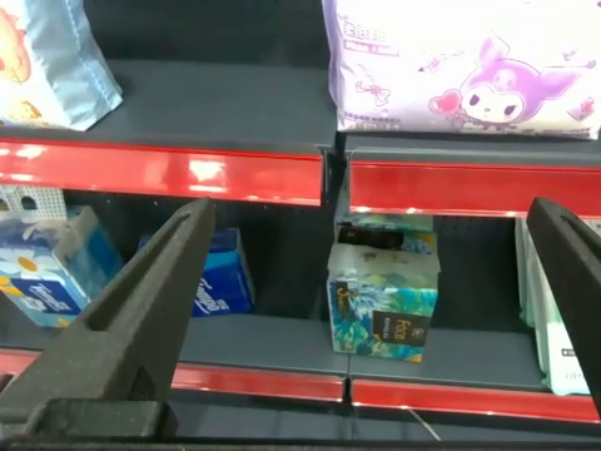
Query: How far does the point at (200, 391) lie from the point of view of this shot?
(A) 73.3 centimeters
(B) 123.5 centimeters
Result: A
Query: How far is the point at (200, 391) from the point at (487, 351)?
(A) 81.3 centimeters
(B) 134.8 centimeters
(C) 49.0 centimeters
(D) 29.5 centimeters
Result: C
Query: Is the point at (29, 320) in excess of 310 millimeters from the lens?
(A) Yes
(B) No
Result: A
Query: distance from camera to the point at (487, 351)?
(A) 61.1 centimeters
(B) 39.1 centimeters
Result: A
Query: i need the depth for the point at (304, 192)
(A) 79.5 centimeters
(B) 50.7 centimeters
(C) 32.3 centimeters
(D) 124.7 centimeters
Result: C
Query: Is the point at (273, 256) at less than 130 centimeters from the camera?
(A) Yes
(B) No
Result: A
